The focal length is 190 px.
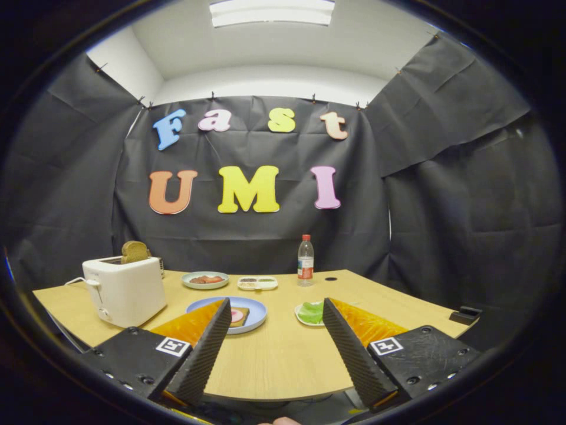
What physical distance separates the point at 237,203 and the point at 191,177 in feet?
1.17

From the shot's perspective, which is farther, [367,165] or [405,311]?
[367,165]

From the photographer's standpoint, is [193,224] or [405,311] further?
[193,224]

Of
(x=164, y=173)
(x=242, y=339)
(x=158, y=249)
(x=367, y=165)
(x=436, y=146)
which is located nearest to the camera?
(x=242, y=339)

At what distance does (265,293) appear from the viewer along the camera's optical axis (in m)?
0.62

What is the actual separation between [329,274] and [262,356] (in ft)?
2.33

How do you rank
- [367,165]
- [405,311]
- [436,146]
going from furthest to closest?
[367,165] → [436,146] → [405,311]

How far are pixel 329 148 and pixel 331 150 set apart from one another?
1.9cm

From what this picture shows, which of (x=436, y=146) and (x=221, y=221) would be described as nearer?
(x=436, y=146)

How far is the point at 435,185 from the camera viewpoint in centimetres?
71.7

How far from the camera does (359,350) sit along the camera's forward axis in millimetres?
63

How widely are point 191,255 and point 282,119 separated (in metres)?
1.17

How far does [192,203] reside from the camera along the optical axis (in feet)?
3.40

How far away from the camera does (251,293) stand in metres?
0.63

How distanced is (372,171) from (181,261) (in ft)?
4.44

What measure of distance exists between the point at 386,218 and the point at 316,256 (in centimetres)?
53.0

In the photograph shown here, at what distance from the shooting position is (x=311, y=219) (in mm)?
1106

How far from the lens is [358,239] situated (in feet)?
3.64

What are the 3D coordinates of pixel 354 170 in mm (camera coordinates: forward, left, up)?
(1154, -463, 314)

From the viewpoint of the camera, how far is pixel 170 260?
37.20 inches

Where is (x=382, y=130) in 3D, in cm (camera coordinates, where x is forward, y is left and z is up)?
(104.8, -67.9, 64.5)

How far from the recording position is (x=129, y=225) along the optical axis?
0.90 m

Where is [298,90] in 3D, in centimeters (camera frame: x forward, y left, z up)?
(120.0, -12.2, 111.1)
